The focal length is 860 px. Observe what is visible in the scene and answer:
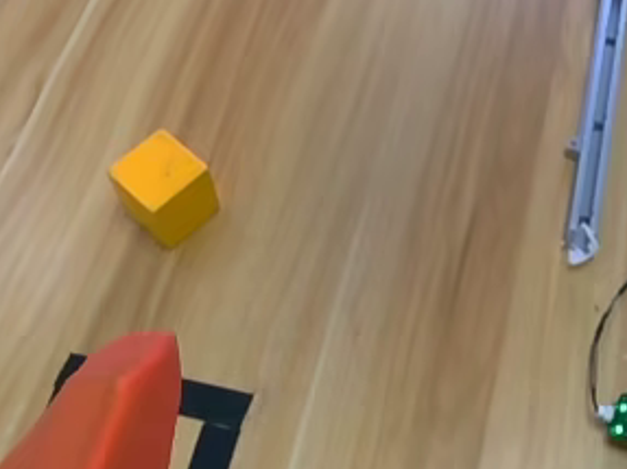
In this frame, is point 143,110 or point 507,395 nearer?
point 507,395

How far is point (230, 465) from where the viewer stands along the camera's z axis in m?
0.420

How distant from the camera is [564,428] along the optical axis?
41.3 centimetres

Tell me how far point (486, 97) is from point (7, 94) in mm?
298

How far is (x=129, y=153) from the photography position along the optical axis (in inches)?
18.81

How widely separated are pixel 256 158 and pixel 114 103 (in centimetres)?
10.1

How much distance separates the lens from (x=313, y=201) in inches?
19.62

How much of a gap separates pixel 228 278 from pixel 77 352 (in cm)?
8.8

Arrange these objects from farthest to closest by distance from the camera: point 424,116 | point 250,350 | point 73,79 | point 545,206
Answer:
point 73,79, point 424,116, point 545,206, point 250,350

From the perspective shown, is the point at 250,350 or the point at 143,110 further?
the point at 143,110

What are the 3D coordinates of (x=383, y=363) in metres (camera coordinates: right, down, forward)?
(0.036, 0.067, 0.442)

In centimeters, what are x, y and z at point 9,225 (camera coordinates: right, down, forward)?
(-17.3, -0.4, 50.9)

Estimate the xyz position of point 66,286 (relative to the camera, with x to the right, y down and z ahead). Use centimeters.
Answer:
(-13.5, 3.0, 48.4)

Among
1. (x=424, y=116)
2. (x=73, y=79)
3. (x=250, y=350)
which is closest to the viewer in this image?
(x=250, y=350)

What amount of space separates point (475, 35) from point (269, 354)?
0.823ft

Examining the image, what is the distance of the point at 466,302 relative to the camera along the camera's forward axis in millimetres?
456

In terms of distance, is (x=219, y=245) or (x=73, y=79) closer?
(x=219, y=245)

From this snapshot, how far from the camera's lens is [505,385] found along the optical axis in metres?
0.428

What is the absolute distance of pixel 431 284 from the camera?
0.463 metres

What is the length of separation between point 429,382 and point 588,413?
81 millimetres

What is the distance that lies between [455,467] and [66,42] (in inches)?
14.65

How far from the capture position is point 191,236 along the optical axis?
49.4 cm

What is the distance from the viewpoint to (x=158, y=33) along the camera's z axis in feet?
1.899
